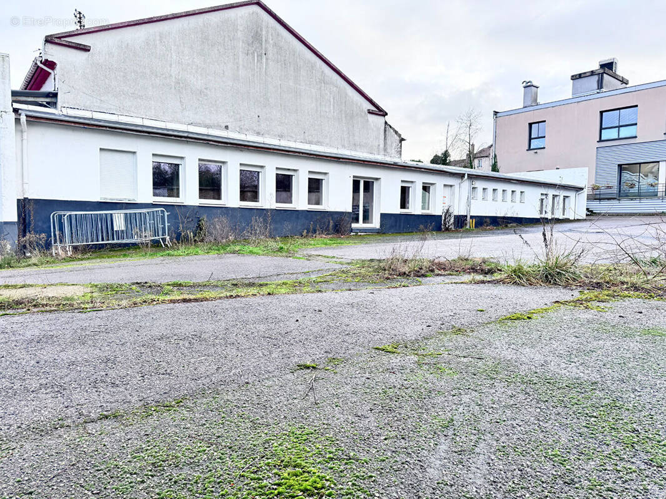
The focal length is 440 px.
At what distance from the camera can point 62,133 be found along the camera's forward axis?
1210 centimetres

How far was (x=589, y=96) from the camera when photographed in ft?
117

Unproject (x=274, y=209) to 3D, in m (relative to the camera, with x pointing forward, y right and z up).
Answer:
(16.58, -2.19, 1.51)

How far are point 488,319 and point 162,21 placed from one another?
19504 mm

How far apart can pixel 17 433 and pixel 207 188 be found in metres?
14.0

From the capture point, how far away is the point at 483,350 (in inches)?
113

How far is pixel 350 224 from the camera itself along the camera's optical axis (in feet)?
61.9

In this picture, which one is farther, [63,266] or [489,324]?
[63,266]

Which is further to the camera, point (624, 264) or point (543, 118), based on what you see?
point (543, 118)

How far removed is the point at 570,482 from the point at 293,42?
24229mm

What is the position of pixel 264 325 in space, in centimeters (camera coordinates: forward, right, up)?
(355, -55, -61)

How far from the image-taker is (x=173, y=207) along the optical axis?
1410cm

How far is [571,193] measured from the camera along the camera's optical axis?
106ft

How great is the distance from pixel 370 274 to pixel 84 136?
10176mm

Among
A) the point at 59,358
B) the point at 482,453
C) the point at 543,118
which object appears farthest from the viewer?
the point at 543,118

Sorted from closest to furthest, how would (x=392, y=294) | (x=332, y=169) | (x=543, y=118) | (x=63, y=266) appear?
(x=392, y=294), (x=63, y=266), (x=332, y=169), (x=543, y=118)

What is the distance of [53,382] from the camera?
2.37m

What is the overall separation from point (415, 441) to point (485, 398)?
0.57 meters

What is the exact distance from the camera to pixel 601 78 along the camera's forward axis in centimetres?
3734

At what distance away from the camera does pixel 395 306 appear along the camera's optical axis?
430cm

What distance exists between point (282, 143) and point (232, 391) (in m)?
18.1

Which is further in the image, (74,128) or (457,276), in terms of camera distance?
(74,128)

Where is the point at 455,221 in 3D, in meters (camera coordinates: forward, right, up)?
(23.61, 6.55, 1.48)
